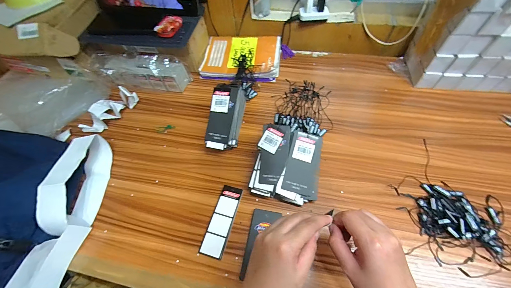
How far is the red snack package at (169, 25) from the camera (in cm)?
50.4
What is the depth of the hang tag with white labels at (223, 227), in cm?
37.9
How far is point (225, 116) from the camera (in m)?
0.421
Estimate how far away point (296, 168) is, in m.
0.363
